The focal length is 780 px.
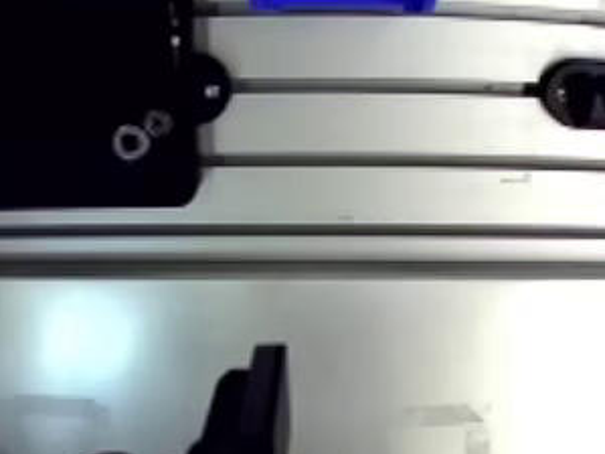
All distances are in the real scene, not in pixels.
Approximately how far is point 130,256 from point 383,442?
241mm

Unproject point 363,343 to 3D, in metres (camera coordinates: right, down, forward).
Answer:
(0.043, 0.083, 0.552)

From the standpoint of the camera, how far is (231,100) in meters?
0.49

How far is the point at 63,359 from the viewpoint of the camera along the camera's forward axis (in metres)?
0.56

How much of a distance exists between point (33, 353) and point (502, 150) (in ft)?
1.22

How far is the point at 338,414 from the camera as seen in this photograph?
579 mm

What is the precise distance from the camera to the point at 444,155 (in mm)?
508

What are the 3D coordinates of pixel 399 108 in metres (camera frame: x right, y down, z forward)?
(0.062, -0.076, 0.491)

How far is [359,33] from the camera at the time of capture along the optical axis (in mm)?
474

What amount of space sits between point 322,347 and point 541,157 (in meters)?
0.20

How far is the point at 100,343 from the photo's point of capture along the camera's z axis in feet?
1.82

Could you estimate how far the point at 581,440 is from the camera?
0.59m

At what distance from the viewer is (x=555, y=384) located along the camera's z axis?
564mm

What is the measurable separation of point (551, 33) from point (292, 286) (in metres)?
0.24

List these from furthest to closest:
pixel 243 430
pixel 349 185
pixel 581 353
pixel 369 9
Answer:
pixel 581 353 > pixel 349 185 > pixel 369 9 > pixel 243 430

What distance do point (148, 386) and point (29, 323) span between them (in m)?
0.10

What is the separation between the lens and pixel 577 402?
570 millimetres

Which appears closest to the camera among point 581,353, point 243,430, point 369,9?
point 243,430

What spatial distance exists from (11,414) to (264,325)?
0.23 meters

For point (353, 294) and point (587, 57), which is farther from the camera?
point (353, 294)

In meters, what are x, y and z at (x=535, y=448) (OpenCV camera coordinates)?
(0.187, 0.178, 0.590)

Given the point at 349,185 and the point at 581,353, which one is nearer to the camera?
the point at 349,185
